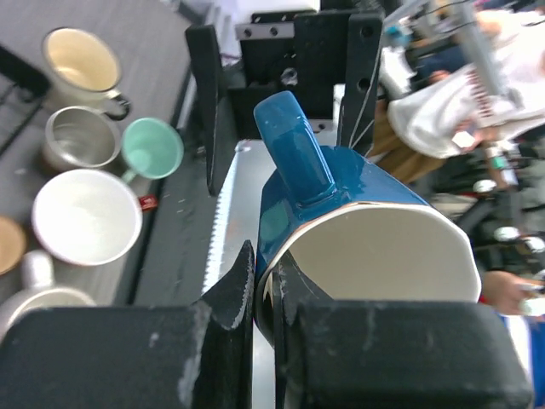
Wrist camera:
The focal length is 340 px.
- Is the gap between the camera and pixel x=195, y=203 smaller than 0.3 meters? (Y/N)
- N
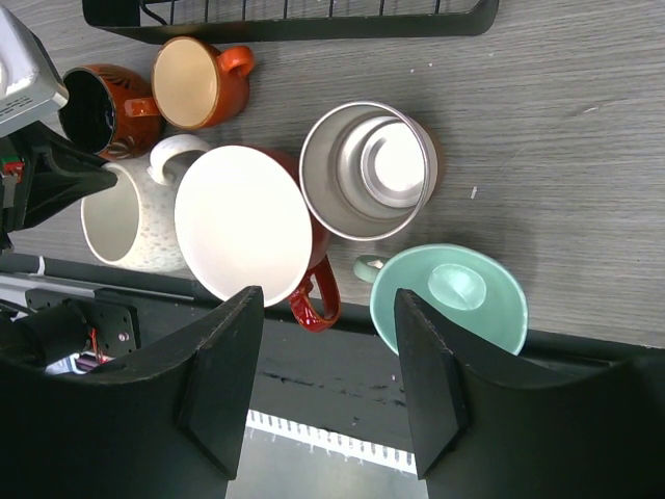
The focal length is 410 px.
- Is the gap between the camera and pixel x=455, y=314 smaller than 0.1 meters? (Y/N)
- N
